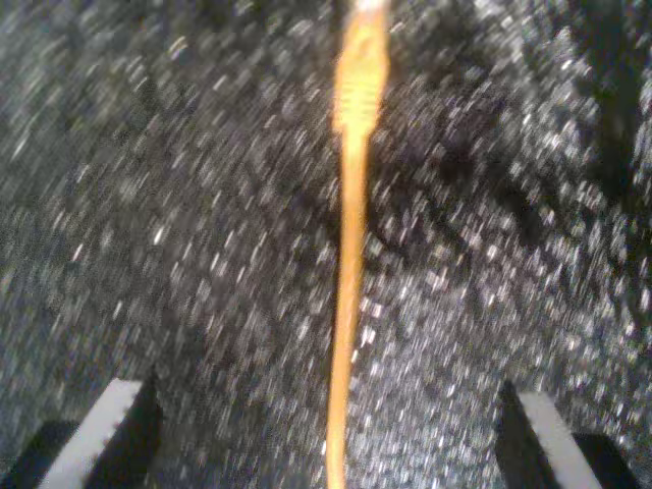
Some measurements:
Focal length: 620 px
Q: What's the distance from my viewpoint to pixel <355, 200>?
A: 190 millimeters
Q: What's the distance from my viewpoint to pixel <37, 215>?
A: 190 millimeters
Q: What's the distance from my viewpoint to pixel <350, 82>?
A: 177 millimeters
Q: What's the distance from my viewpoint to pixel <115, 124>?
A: 181 millimeters
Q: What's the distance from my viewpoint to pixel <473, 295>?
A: 203 millimeters
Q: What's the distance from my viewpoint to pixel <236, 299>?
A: 203 millimeters
